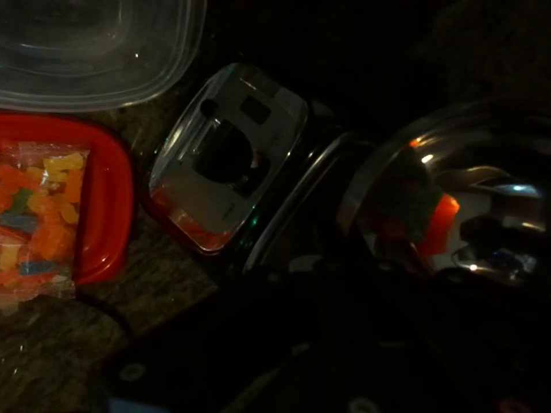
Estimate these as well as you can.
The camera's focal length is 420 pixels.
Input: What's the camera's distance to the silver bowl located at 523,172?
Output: 17.9 centimeters.
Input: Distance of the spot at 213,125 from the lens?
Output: 32.3 centimeters.
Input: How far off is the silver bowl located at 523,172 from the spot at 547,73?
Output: 57.3 centimeters.
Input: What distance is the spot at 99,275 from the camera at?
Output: 38.8 centimeters.
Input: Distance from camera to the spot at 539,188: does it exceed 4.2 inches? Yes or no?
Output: Yes.
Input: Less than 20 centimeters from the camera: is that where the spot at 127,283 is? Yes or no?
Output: No.
